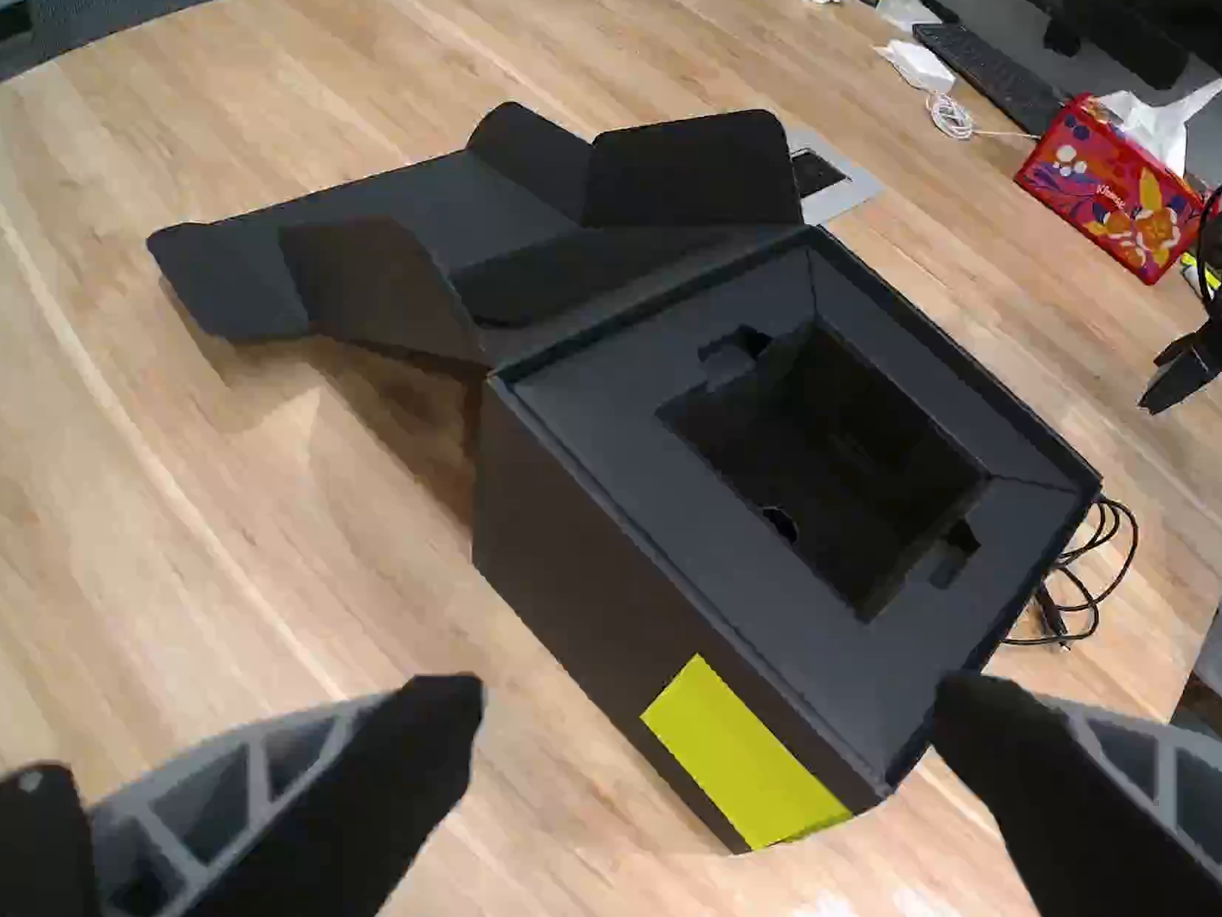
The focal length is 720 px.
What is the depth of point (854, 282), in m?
0.39
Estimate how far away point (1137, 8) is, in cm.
97.6
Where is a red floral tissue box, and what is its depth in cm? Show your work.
Position in the image: (1086, 169)
Opposite edges: (1083, 232), (1146, 152)
Apparent span = sqrt((1146 - 1083)^2 + (232 - 152)^2) = 102 px
Physical span ≈ 11.9 cm
Depth = focal length * physical span / apparent span = 720 * 11.9 / 102 = 84.0 cm
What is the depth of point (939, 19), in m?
1.20
